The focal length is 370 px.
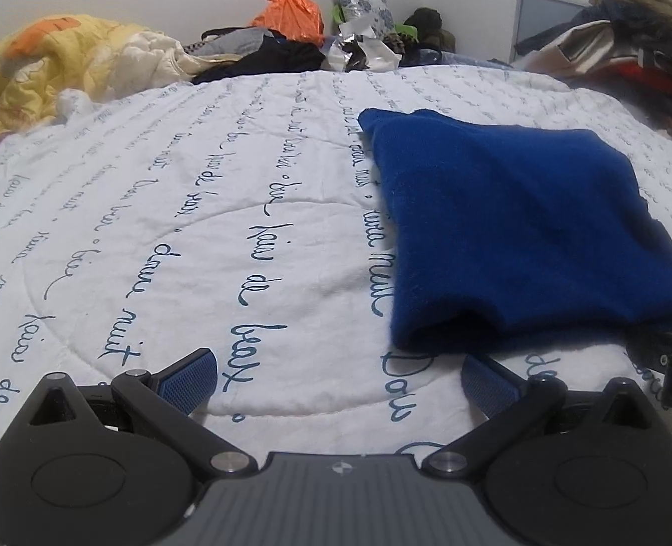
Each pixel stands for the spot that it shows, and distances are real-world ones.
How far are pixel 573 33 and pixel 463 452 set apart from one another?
6.022ft

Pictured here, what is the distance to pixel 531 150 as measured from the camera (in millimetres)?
227

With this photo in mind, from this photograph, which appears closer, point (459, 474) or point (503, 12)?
point (459, 474)

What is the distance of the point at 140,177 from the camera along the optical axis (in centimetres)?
29.7

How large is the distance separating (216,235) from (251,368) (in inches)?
4.15

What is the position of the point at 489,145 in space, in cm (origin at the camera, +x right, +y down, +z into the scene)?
(10.2, -8.4, 22.1)

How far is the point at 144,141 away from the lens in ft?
1.232

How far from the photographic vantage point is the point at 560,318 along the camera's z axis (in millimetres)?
149

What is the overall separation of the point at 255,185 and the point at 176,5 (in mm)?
2123

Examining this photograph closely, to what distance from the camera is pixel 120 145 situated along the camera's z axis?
37.2 cm

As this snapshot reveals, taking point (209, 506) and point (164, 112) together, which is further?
point (164, 112)

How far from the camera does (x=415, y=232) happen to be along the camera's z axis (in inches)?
6.44

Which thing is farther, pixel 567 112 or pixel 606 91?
pixel 606 91

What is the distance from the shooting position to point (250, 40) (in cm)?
89.2

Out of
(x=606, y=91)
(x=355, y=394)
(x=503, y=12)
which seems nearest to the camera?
(x=355, y=394)

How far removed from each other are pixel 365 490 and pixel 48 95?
0.937m

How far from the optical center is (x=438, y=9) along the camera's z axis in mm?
2295

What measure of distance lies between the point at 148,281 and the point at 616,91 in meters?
1.907

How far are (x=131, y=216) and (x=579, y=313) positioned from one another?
29.0cm

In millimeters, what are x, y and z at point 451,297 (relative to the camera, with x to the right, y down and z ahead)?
(46, 10, 142)

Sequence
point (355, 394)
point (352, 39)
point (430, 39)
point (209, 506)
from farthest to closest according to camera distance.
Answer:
point (430, 39), point (352, 39), point (355, 394), point (209, 506)

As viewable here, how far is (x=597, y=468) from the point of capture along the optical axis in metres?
0.048

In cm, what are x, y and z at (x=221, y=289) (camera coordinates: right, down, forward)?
(-5.9, 0.9, 18.5)
